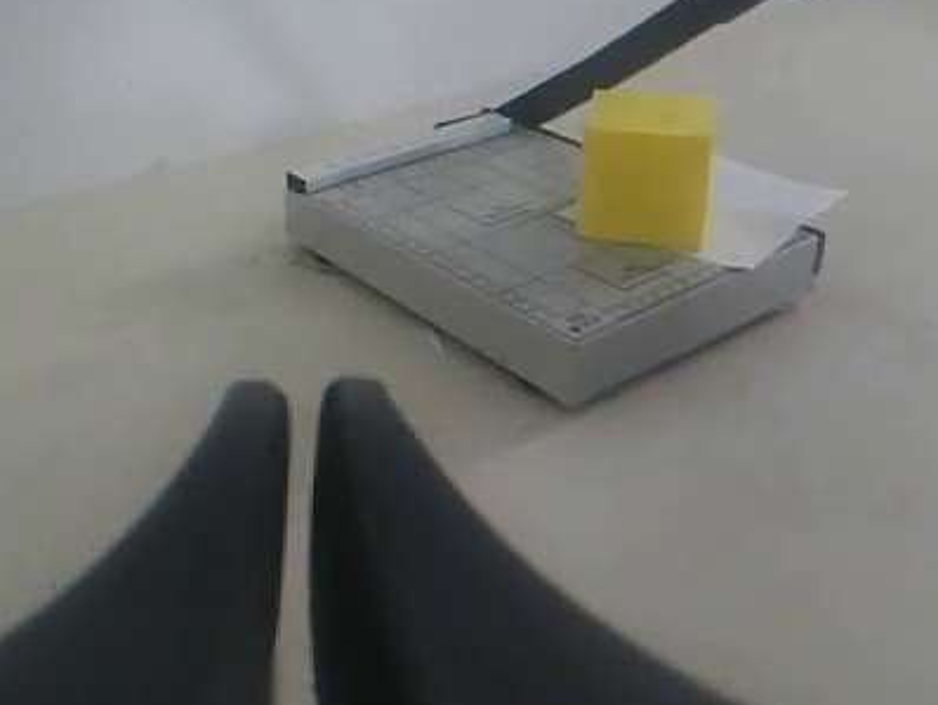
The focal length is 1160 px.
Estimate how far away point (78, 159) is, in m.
0.761
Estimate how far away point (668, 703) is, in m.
0.062
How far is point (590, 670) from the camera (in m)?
0.066
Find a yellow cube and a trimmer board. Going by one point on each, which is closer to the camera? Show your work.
Yellow cube: at (646, 142), depth: about 55.5 cm
Trimmer board: at (444, 220), depth: about 61.3 cm
Comparison: 55.5 < 61.3
Answer: yellow cube
